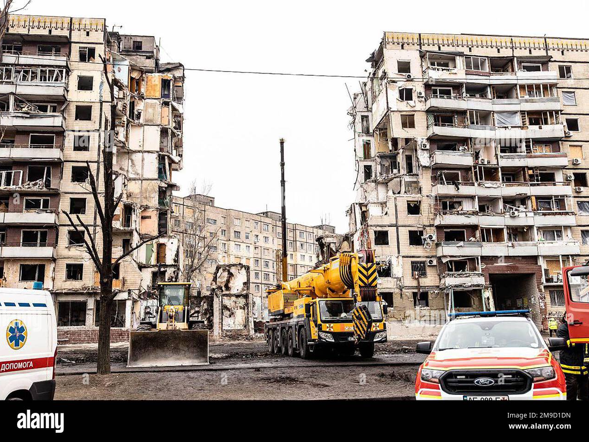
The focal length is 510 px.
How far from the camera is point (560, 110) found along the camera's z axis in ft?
163

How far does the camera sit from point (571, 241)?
47.1m

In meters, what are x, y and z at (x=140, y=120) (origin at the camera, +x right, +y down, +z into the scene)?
(-14.37, -9.39, 47.99)

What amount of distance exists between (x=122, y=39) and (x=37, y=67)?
10.3 meters

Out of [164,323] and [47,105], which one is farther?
[47,105]

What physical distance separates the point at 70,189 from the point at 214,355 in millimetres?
24315

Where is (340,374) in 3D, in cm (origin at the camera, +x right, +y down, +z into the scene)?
(140, 469, 1570)

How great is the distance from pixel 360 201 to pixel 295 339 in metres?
30.8

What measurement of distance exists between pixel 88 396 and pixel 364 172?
144 feet

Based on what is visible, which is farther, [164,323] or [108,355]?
[164,323]

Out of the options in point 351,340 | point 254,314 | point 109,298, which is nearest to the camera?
point 109,298

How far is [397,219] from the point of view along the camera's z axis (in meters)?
46.7

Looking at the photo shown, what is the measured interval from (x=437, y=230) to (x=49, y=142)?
1376 inches

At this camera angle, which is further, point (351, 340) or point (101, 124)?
point (101, 124)

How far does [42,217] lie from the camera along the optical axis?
40.8 meters

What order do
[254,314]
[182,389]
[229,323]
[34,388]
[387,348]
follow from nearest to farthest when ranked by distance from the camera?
1. [34,388]
2. [182,389]
3. [387,348]
4. [229,323]
5. [254,314]

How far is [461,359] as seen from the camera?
22.5 ft

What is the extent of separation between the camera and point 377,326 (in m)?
20.6

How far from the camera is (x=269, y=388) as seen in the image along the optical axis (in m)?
12.9

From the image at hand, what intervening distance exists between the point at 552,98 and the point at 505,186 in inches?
397

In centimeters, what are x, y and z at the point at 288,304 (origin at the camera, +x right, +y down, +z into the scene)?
(-31, 416, 2562)

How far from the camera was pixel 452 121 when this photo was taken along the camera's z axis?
165ft

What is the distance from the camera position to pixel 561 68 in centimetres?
5243
